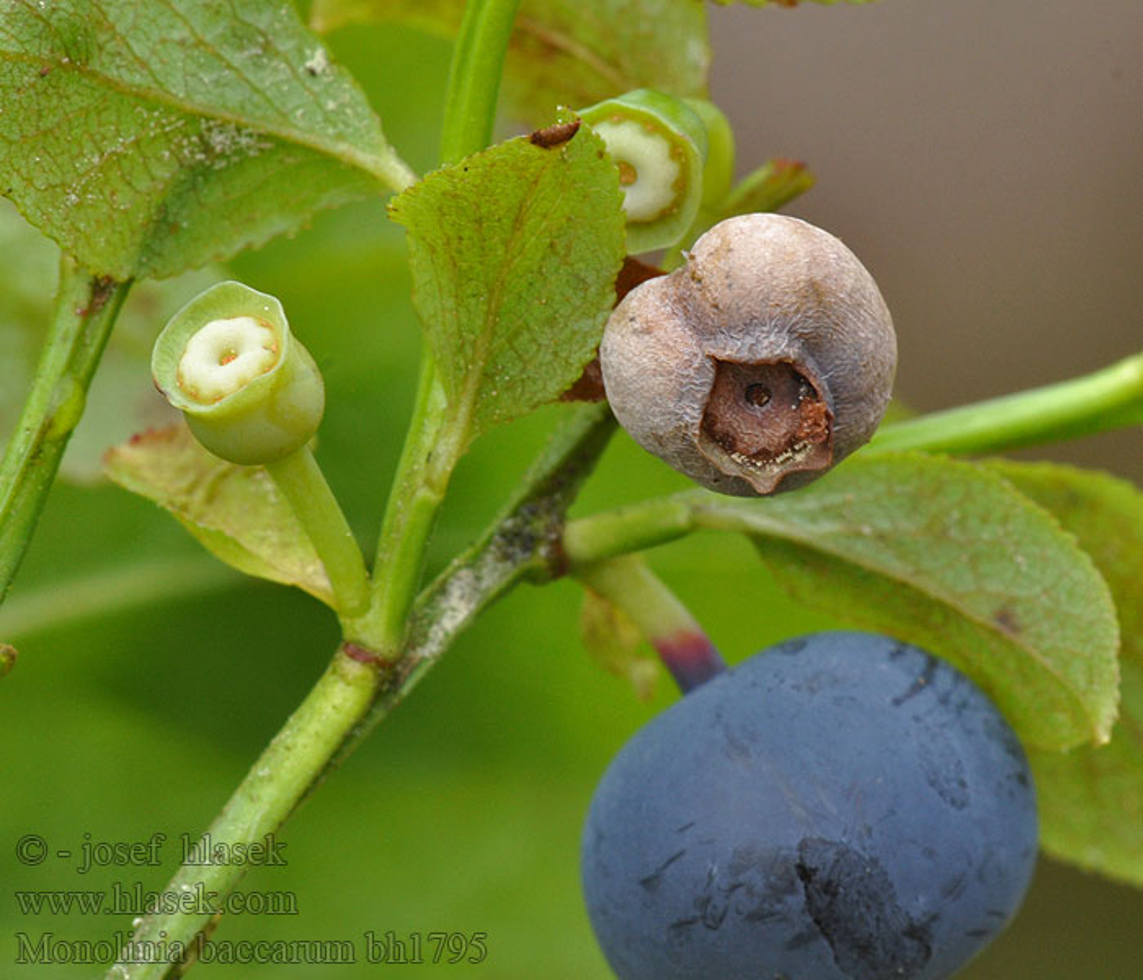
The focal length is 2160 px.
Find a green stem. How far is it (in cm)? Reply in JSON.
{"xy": [394, 572], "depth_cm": 3.6}
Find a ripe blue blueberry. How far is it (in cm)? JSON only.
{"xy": [812, 822], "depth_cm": 3.9}
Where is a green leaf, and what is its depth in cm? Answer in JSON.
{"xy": [954, 582], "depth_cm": 4.2}
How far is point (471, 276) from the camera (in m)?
0.035
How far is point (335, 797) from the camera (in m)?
0.053
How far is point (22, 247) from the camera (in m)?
0.051
